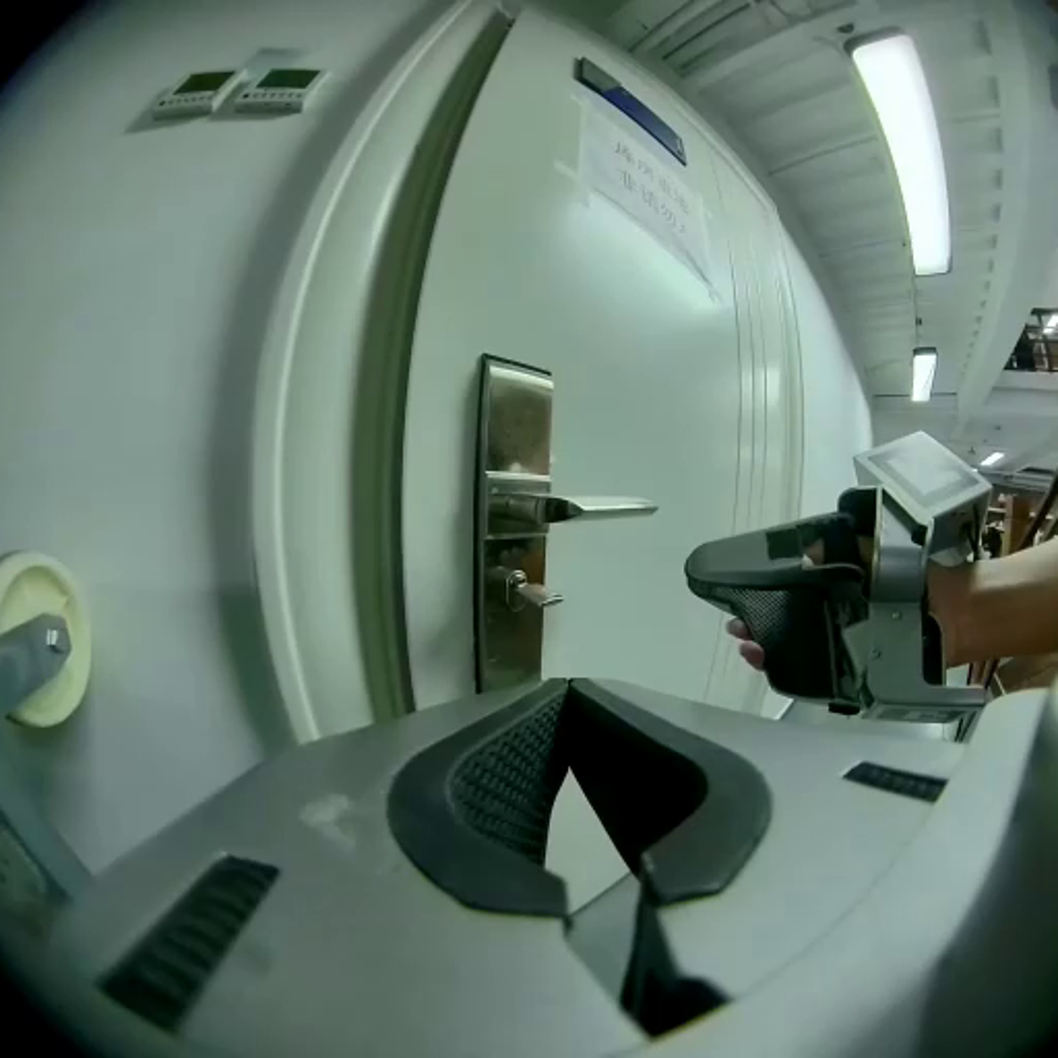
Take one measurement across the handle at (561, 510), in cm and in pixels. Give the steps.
Real span ~ 14.1 cm
Endpoints: (490, 507), (649, 514)
Span in the image = sqrt((649 - 490)**2 + (514 - 507)**2) = 159 px
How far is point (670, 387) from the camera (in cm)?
38.6
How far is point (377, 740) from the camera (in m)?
0.062
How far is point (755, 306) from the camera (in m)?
0.556
